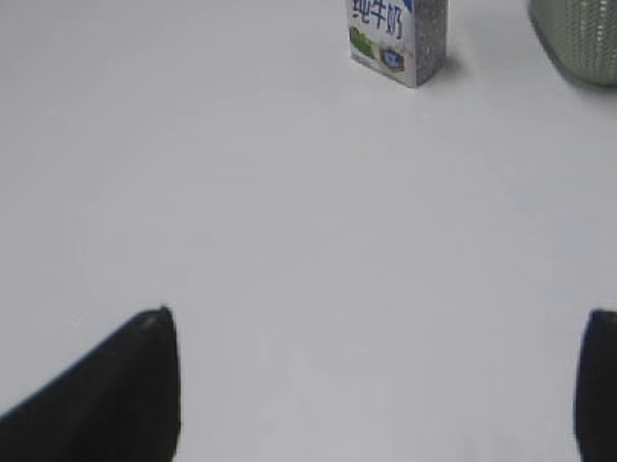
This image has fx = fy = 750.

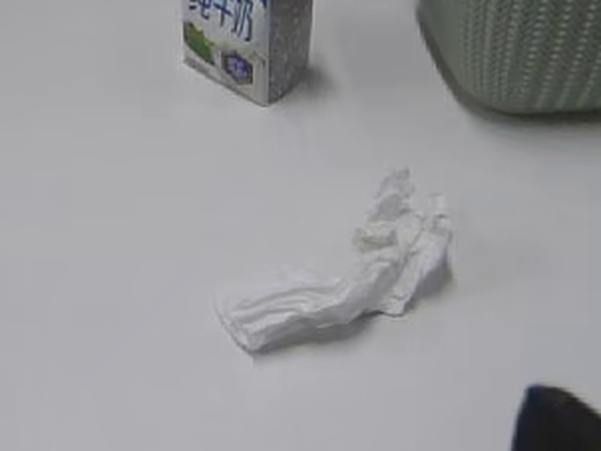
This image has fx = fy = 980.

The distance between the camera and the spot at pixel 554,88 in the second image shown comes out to 50.2 cm.
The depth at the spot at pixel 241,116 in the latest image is 52.7 cm.
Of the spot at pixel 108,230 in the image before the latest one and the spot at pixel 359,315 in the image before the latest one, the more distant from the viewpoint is the spot at pixel 108,230 in the image before the latest one.
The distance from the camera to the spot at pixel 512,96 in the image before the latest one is 50.5 cm.
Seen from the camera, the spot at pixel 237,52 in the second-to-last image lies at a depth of 57.4 cm.
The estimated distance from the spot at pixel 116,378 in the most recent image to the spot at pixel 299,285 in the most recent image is 8.7 cm.
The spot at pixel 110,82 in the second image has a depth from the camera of 54.2 cm.
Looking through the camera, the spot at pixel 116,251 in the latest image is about 45.6 cm away.
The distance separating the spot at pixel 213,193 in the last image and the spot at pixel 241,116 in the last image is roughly 6.2 cm.
